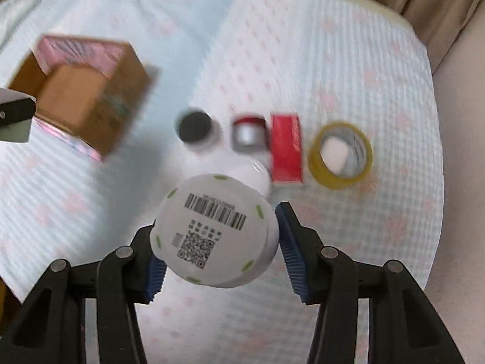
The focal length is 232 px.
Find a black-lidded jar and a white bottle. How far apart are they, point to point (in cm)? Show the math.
Black-lidded jar: at (195, 129), depth: about 32.2 cm
White bottle: at (217, 231), depth: about 7.5 cm
Difference across the image: about 6.7 cm
Depth difference = 32.2 - 7.5 = 24.7 cm
Distance = sqrt(difference across the image^2 + depth difference^2) = sqrt(6.7^2 + 24.7^2) = 25.6 cm
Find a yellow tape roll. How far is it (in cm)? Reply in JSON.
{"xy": [340, 155], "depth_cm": 31.1}
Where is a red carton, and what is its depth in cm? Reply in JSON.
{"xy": [286, 151], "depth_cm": 30.0}
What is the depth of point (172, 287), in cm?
27.9
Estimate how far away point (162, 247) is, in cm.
7.5
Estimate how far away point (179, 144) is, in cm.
36.1
